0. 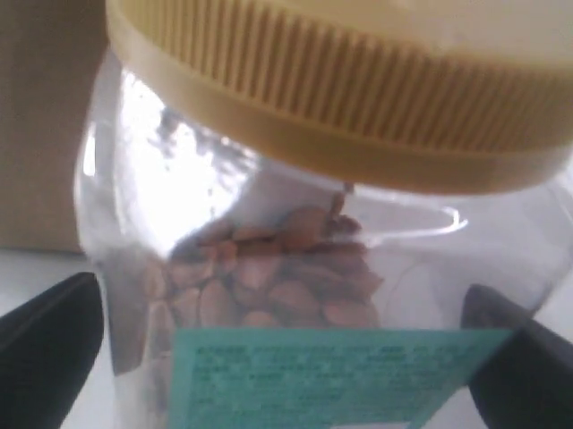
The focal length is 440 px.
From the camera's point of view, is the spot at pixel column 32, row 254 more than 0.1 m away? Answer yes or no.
yes
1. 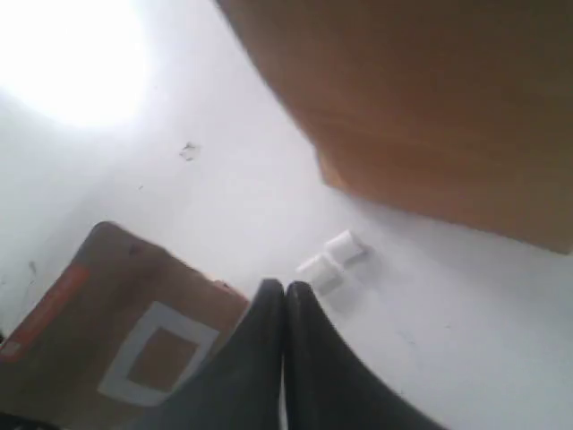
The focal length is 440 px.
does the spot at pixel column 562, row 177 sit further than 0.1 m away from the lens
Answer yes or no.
yes
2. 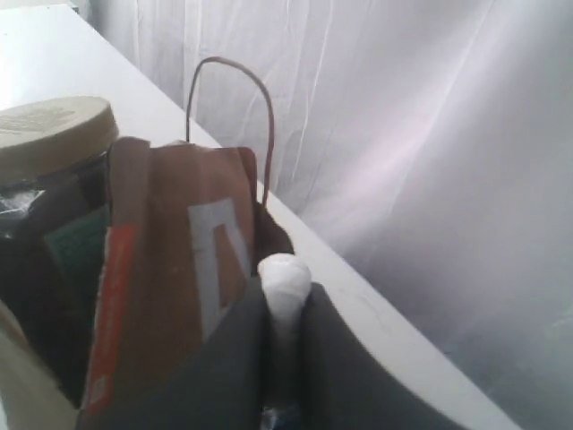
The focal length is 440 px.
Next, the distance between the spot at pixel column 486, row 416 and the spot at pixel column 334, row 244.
0.344 m
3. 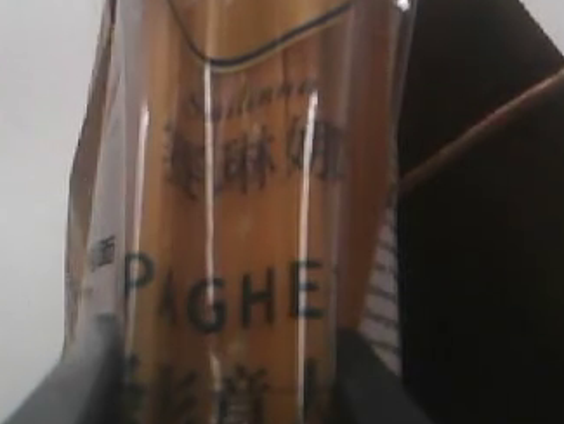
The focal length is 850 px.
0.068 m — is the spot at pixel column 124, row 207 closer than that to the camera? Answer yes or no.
no
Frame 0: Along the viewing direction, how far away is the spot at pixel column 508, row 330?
0.096 m
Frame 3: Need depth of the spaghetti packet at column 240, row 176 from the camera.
0.099 m
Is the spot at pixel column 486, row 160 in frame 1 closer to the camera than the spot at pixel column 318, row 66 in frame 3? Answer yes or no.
no
